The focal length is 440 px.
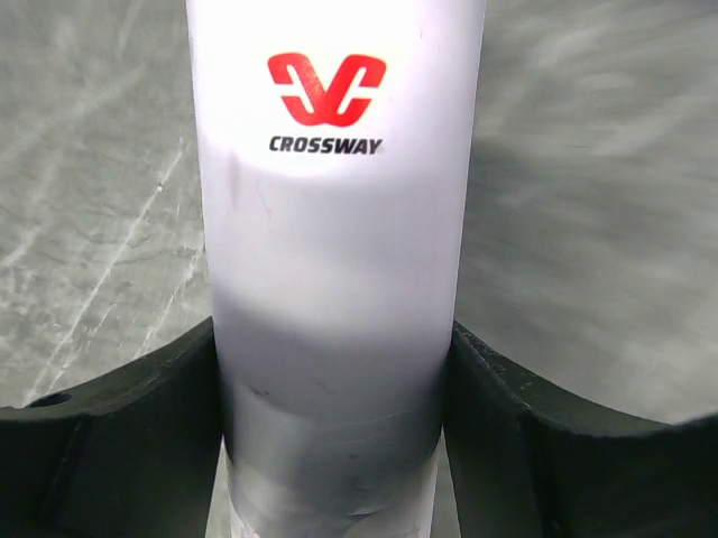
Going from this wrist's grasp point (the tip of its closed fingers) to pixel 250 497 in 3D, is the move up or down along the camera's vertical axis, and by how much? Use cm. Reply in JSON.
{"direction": "down", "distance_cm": 4.1}

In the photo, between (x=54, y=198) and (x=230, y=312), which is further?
(x=54, y=198)

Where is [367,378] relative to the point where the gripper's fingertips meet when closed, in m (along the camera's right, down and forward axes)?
(0.008, 0.005, -0.055)

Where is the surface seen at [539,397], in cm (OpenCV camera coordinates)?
(3.4, 2.3, 8.1)

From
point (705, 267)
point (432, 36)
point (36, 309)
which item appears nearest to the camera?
point (432, 36)

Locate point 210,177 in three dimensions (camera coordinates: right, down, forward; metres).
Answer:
(-0.030, -0.020, 0.091)

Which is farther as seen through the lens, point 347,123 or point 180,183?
point 180,183

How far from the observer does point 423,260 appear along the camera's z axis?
0.091m

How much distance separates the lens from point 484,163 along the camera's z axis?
182 millimetres

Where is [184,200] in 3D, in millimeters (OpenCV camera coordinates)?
(-83, -34, 210)

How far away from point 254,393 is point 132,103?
0.169m

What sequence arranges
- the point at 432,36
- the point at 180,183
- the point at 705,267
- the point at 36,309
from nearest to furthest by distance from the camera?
the point at 432,36
the point at 705,267
the point at 180,183
the point at 36,309

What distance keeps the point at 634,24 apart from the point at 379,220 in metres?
0.150

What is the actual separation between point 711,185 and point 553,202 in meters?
0.058

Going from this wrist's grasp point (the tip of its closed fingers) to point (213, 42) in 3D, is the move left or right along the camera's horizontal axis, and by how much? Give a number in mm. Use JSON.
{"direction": "left", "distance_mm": 20}

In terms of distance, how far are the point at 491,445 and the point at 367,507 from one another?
40 mm

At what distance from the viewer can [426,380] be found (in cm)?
10.4

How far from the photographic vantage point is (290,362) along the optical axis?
0.306ft

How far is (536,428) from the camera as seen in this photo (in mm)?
65

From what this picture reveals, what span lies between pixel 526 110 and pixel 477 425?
0.133m

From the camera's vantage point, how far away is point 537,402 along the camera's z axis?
0.078 metres

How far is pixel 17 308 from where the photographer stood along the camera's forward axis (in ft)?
0.797

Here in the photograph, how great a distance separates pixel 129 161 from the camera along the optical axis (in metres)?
0.210

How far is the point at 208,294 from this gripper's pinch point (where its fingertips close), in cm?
9.8

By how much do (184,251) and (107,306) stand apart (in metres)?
0.058

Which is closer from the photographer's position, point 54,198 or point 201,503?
point 201,503

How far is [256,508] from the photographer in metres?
0.114
